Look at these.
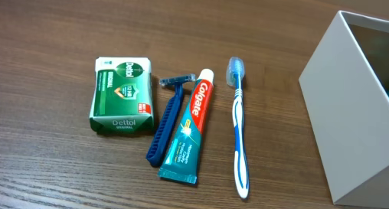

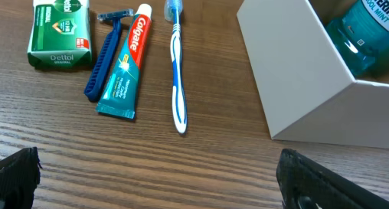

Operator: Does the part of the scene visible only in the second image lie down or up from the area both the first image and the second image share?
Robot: down
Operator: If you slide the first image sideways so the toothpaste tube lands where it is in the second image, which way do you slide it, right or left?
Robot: left
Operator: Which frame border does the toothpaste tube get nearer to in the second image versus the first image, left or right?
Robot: left
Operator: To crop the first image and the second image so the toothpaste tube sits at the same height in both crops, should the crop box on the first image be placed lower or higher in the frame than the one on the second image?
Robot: lower
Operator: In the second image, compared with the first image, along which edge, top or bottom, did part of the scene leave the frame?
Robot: top
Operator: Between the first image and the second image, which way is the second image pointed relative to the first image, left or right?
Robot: right
